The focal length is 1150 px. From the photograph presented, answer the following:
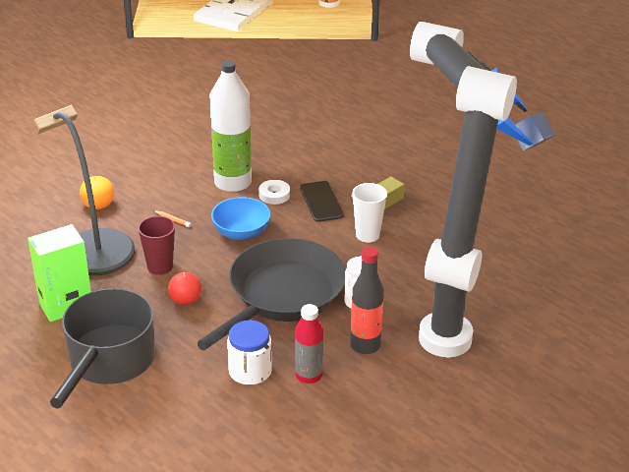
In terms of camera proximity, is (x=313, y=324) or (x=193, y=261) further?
(x=193, y=261)

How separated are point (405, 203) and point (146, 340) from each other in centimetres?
76.0

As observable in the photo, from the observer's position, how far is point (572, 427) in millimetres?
2097

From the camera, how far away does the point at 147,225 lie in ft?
7.921

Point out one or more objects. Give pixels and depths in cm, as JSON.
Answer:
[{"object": "bottle", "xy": [367, 306], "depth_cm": 216.9}]

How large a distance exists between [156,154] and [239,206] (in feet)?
1.073

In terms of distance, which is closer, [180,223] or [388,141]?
[180,223]

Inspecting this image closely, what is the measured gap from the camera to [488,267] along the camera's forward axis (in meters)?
2.460

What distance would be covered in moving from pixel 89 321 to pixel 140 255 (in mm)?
257

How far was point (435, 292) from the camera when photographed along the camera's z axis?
7.186ft

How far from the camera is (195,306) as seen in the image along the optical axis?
2351 mm

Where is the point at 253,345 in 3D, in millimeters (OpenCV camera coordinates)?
(-113, 201, 2115)

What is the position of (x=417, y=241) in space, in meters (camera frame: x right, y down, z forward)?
(0.225, 0.012, 2.531)

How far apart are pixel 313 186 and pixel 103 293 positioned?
636 mm

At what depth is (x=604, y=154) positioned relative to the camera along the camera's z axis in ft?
9.230

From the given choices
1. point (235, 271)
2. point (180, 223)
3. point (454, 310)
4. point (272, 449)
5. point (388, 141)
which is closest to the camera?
point (272, 449)

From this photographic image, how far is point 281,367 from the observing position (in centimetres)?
221.2

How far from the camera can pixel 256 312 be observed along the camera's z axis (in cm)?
228.1
